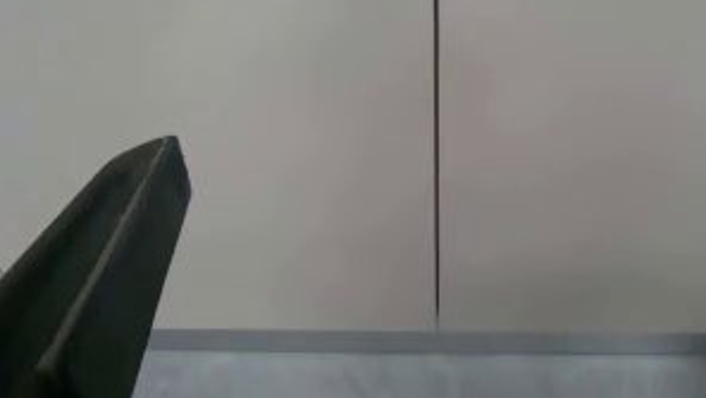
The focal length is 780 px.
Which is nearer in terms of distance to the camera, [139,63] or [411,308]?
[139,63]

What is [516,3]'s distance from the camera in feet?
1.46

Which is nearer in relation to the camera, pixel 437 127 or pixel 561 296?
pixel 437 127

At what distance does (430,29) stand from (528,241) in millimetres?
205

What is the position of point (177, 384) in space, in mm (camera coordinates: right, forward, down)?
(-169, 775, 180)

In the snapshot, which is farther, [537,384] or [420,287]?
[537,384]

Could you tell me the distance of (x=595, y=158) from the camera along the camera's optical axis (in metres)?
0.53

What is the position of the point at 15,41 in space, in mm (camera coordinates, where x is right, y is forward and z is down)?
(-205, 492, -97)

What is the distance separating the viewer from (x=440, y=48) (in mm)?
470

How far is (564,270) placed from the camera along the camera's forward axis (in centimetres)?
61.1

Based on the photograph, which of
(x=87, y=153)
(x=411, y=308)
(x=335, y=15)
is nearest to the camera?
(x=335, y=15)

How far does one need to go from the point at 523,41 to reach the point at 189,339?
18.71 inches

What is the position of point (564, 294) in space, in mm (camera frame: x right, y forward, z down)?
(176, 633, 78)

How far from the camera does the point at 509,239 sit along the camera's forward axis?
589 mm

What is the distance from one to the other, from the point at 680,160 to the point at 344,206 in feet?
0.79

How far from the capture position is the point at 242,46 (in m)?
0.48

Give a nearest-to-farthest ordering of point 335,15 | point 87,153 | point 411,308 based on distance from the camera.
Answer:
point 335,15 < point 87,153 < point 411,308

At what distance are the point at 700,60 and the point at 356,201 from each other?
0.826ft

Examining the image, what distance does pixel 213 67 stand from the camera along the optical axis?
1.617ft

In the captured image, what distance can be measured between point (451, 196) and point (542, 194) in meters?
0.07

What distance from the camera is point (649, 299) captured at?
633mm

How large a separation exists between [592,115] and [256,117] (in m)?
0.22

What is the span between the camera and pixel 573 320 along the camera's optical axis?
65.5 centimetres
